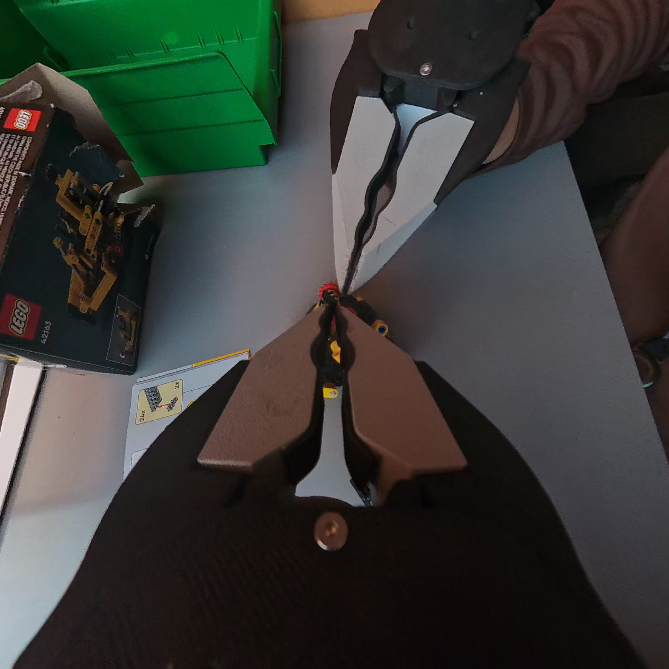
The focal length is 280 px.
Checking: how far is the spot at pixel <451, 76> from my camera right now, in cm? about 13.3 cm
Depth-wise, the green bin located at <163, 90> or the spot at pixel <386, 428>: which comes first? the spot at pixel <386, 428>
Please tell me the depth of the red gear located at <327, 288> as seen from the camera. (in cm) about 16.8 cm
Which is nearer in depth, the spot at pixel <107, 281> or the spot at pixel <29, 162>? the spot at pixel <29, 162>
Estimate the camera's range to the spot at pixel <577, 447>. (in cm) about 19.7 cm
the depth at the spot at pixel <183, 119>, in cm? about 23.3 cm
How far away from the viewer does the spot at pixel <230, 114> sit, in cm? about 22.8 cm
